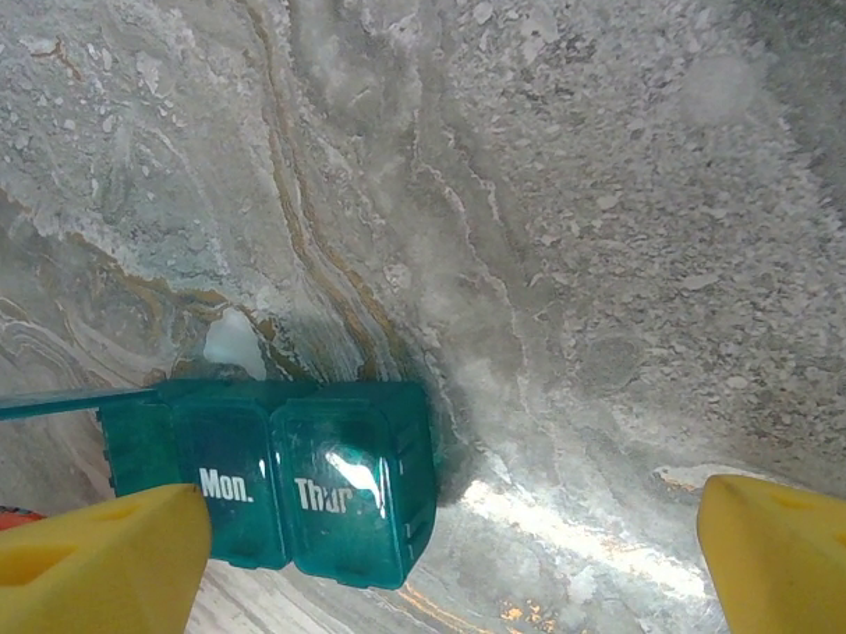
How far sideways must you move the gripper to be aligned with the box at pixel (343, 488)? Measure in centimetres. left by 2.2
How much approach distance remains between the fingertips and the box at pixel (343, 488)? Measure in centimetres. 1.5
